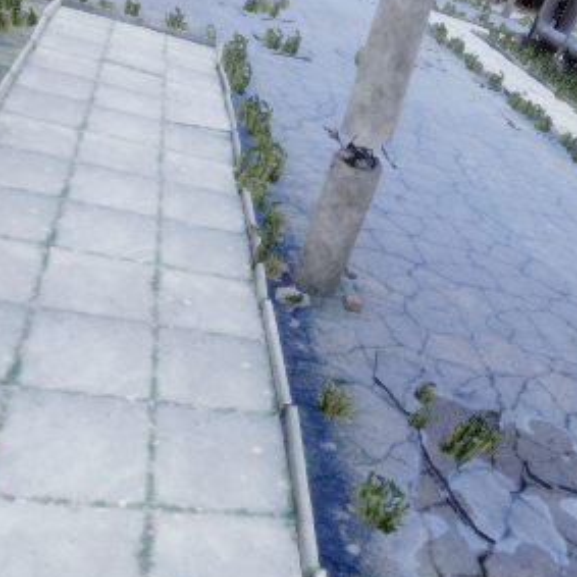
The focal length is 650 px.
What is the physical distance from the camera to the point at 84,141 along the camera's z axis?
27.9 ft

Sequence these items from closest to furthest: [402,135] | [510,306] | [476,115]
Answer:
[510,306]
[402,135]
[476,115]

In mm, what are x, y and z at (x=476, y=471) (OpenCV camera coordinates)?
(1558, 1532, 5206)

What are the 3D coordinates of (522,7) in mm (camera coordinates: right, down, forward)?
(17573, -20555, 51575)

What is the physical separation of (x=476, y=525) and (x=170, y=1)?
1530 centimetres

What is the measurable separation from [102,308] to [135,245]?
121 cm

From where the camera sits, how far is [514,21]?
40044 millimetres

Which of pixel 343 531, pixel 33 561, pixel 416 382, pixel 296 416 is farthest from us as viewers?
pixel 416 382

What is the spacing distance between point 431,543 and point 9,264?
426cm

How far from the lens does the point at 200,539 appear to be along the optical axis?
3.96 metres

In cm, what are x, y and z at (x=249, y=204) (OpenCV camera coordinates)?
(-45, -95, 802)

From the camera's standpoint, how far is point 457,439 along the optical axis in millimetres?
5161

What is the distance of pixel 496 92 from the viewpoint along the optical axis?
1989 cm

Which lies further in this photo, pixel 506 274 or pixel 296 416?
pixel 506 274

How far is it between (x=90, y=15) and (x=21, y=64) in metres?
4.12

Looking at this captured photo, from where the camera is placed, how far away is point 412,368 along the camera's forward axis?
6.16m

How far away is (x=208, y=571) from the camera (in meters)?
3.77

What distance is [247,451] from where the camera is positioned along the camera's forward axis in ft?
15.5

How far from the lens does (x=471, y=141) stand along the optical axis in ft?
47.0

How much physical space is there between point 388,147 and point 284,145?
245 centimetres

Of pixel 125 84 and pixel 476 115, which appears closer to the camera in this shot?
pixel 125 84

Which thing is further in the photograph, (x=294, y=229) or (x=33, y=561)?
(x=294, y=229)

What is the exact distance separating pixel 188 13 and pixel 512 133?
8.11 metres
